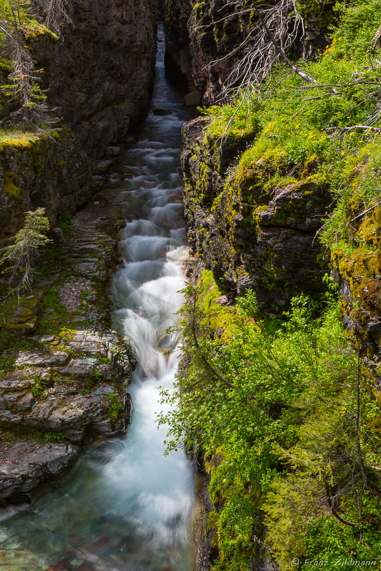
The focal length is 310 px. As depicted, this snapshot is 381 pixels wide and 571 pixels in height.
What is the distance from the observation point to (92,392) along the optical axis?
28.0 feet

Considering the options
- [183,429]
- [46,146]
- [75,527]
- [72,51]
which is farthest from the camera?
[72,51]

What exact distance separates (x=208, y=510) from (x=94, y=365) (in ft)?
15.2

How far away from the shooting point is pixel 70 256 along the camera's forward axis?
13.0 meters

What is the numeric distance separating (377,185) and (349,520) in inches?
132

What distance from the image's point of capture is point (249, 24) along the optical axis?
425 inches

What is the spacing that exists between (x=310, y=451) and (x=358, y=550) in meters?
0.80

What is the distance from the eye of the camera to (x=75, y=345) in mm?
9297

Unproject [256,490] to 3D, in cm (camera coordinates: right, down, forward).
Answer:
(94, 290, 444)

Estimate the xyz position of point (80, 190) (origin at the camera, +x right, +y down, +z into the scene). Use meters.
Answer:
(-5.61, -4.85, 16.05)

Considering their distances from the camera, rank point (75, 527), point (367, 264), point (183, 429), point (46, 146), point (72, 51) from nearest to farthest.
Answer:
point (367, 264), point (183, 429), point (75, 527), point (46, 146), point (72, 51)

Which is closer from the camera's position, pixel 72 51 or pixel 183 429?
pixel 183 429

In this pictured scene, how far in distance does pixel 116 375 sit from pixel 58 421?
198 centimetres

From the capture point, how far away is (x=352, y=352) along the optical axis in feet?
11.8

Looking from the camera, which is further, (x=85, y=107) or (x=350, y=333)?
(x=85, y=107)

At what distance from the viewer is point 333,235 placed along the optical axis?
14.9 ft

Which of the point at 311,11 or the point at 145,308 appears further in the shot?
the point at 145,308

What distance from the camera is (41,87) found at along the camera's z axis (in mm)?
13375

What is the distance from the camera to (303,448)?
3455mm

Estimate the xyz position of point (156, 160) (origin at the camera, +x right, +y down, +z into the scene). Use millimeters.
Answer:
(-2327, -8479, 21359)

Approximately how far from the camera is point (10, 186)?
9.68 meters

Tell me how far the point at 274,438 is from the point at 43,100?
15.2 m

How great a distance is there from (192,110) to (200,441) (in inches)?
1062
